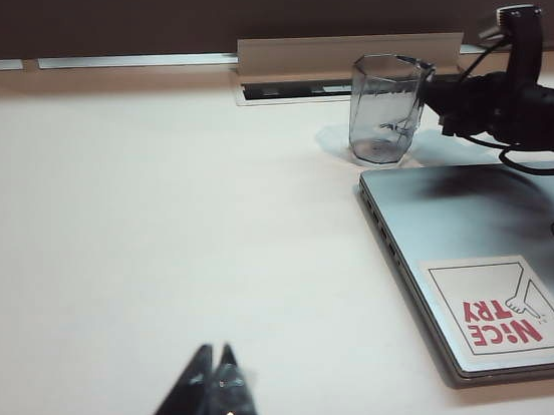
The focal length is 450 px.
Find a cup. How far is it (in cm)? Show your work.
Location: (386, 107)
Opposite edges: (366, 161), (397, 56)
Apparent size = sqrt((397 - 366)^2 + (161 - 56)^2) = 109 px
True size ≈ 12.2 cm
Depth = focal length * true size / apparent size = 450 * 12.2 / 109 = 50.4 cm
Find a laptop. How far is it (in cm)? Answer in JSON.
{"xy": [478, 236], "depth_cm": 39.6}
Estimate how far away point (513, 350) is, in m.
0.306
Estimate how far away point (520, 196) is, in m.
0.443
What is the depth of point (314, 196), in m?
0.467
